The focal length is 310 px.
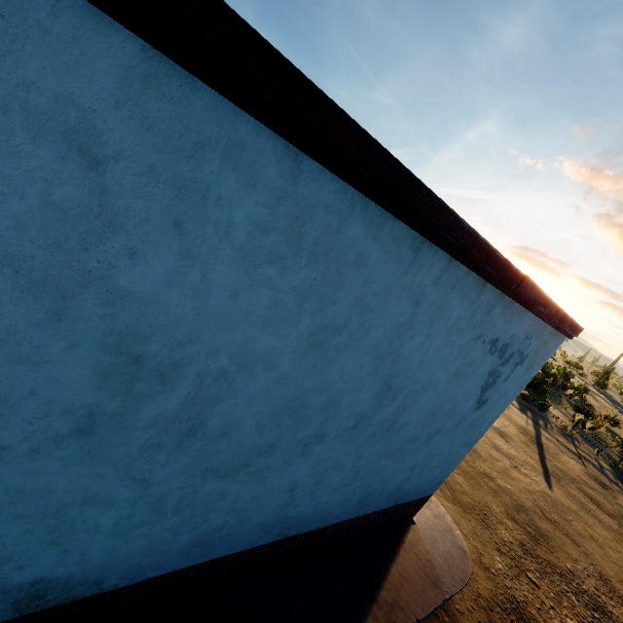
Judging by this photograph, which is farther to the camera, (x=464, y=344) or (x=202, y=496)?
(x=464, y=344)

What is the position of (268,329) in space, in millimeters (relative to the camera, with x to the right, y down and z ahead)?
(-302, 126, 2172)

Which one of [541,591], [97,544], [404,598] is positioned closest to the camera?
[97,544]

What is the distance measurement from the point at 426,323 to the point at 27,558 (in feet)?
12.0

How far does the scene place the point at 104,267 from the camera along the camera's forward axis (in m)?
1.50

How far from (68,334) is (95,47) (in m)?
1.25

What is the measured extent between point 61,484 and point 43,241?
164cm

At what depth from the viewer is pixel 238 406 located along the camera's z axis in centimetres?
243

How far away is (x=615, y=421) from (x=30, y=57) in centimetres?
4382

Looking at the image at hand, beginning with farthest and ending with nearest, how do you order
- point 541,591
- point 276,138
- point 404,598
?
1. point 541,591
2. point 404,598
3. point 276,138

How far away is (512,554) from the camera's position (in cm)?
736

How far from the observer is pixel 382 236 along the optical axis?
7.32 ft

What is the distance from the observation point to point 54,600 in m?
2.56

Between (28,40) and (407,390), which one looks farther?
(407,390)

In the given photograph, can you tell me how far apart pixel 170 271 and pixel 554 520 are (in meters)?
13.4

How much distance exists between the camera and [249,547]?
3.75 metres

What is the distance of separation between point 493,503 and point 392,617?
5.76 meters

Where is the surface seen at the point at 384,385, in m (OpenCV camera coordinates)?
(0.77, 0.79, 3.31)

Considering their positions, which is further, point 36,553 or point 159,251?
point 36,553

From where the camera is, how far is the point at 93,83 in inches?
46.1

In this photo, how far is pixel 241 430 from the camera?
102 inches

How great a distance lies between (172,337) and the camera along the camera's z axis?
1858mm

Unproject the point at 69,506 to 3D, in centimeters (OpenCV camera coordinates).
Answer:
(-166, 134, 214)
